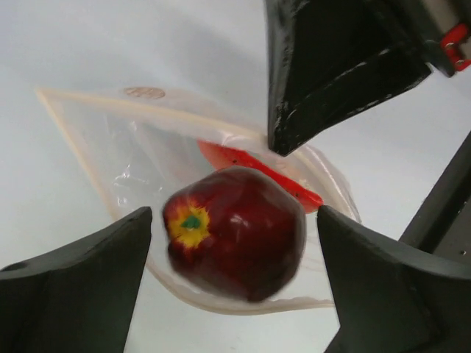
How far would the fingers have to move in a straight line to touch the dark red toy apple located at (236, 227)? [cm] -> 1.1
